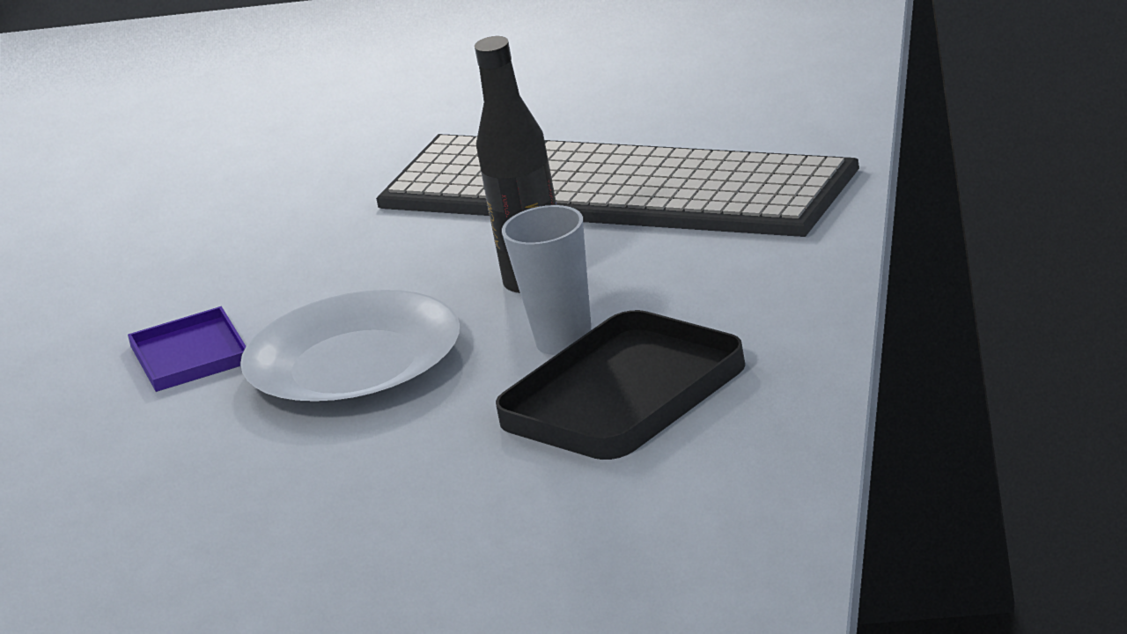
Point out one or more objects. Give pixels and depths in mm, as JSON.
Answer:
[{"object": "tray", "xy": [187, 349], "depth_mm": 3645}, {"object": "bottle", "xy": [508, 148], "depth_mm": 3571}]

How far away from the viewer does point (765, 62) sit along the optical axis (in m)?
3.98

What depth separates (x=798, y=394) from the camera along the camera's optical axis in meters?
3.40

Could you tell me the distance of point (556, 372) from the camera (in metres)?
3.49

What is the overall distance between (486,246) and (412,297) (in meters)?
0.13

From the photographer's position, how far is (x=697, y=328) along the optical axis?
11.448 feet

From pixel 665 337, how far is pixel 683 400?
0.430 feet

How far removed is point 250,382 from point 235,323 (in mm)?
158

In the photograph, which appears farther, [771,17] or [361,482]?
[771,17]

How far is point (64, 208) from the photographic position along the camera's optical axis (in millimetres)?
3951

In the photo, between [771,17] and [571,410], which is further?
[771,17]

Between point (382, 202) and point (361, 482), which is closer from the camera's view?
point (361, 482)

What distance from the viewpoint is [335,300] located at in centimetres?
364.3

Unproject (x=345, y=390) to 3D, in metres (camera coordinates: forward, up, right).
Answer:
(3.527, -0.063, -0.187)

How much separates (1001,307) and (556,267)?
1793 millimetres

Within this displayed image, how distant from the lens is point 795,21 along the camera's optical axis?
13.289 feet

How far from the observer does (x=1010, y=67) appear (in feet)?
19.00

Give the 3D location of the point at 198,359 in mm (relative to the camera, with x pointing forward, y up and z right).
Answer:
(3624, -38, -322)
